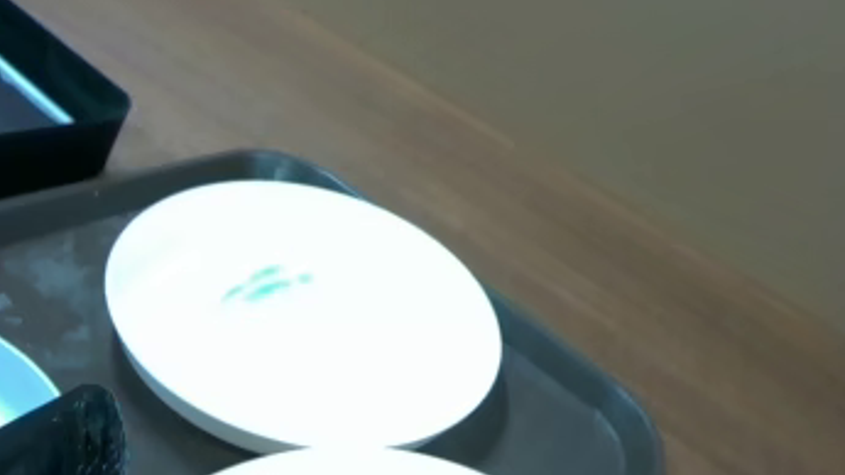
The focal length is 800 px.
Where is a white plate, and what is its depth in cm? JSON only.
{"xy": [304, 321], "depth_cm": 37.8}
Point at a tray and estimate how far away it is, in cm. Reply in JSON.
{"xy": [1, 260], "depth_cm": 34.5}
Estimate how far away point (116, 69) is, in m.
0.534
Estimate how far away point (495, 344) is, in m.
0.391
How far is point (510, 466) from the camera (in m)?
0.351
